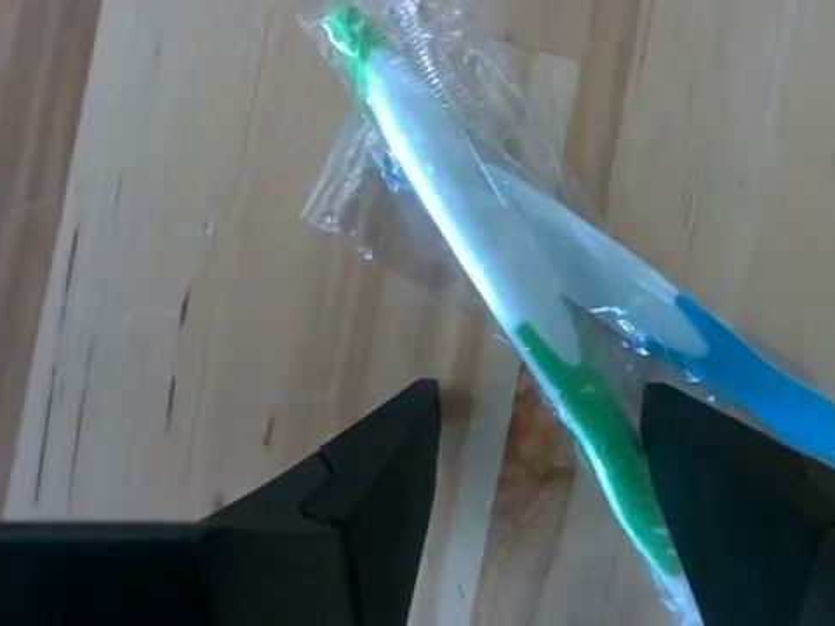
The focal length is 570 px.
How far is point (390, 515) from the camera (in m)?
0.074
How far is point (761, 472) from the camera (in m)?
0.070
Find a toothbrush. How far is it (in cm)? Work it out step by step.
Pixel: (486, 232)
Opposite edges: (500, 323), (558, 287)
Size in pixels = sqrt((558 - 500)^2 + (323 - 287)^2) = 68 px
Actual size ≈ 1.2 cm
Distance = focal length * actual size / size in pixels = 570 * 1.2 / 68 = 10.1 cm
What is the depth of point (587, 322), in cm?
10.5
